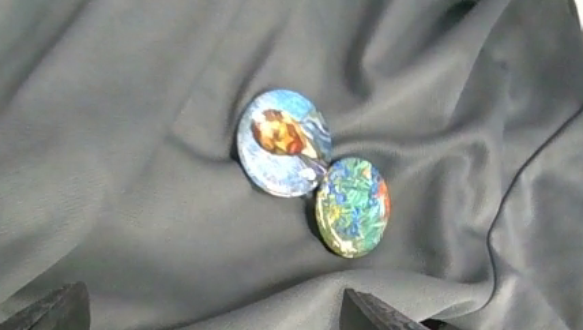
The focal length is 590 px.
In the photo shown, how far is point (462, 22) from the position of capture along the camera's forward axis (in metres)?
0.292

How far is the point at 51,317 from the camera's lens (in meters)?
0.112

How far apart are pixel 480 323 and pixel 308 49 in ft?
0.462

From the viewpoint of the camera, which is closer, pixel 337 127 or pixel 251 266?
pixel 251 266

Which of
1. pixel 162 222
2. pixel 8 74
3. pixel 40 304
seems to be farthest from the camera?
pixel 162 222

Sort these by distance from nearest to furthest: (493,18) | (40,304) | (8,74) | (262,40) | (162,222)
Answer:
1. (40,304)
2. (8,74)
3. (162,222)
4. (262,40)
5. (493,18)

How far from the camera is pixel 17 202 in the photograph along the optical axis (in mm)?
186

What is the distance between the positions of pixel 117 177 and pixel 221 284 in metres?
0.059

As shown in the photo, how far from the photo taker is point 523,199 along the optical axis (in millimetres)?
308

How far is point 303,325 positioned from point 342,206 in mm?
54

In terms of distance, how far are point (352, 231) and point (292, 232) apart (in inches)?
1.06

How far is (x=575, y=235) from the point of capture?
30.8cm

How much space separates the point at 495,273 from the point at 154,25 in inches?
7.19

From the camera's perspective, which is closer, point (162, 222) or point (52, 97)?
point (52, 97)

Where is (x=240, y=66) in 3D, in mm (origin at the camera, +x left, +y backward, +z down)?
(22, -245, -40)

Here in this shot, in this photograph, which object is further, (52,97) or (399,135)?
(399,135)

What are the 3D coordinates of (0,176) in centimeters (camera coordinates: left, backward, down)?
(9.4, -18.1, 0.3)

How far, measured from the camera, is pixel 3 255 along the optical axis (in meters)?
0.178

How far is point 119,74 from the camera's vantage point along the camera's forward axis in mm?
216

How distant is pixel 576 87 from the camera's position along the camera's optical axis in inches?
13.35

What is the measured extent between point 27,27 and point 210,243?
0.102 meters

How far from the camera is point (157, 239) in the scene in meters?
0.217

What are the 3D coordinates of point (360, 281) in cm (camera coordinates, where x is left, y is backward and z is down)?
(-2.8, -24.3, 4.8)
